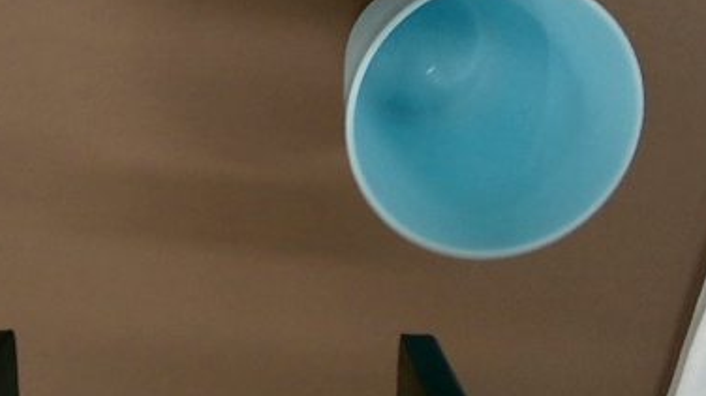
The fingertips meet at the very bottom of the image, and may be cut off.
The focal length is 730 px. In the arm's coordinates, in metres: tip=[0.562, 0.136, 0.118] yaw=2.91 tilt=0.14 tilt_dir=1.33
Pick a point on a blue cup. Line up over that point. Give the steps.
Blue cup: at (492, 113)
Going straight down, the gripper lands at: (225, 195)
Offset right in the image ≈ 0.097 m
Offset up in the image ≈ 0.035 m
Image right, in the arm's axes = (cos(yaw), sin(yaw)) = (cos(2.91), sin(2.91)) = (-0.973, 0.230)
Image up, in the arm's axes = (-sin(yaw), cos(yaw)) = (-0.230, -0.973)
Move = offset right * image right + offset up * image up = 0.097 * (-0.973, 0.230) + 0.035 * (-0.230, -0.973) = (-0.102, -0.012) m
Goal = tip + move = (0.562, 0.136) + (-0.102, -0.012) = (0.460, 0.124) m
Length of the move = sqrt((-0.102)^2 + (-0.012)^2) = 0.103 m
Lined up already (within 0.02 m)? 0.103 >= 0.02, so no
